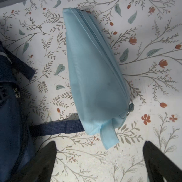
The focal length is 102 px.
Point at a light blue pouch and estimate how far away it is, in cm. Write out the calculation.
Position in the image: (95, 71)
Edges: (76, 8), (116, 143)
Size in the image = sqrt((116 - 76)**2 + (143 - 8)**2) = 141 px
True size ~ 22.8 cm
Distance = focal length * true size / size in the image = 102 * 22.8 / 141 = 16.5 cm
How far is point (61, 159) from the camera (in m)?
0.209
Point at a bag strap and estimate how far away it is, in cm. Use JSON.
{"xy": [54, 127], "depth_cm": 22.1}
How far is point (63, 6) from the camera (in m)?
0.262
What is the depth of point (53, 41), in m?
0.253
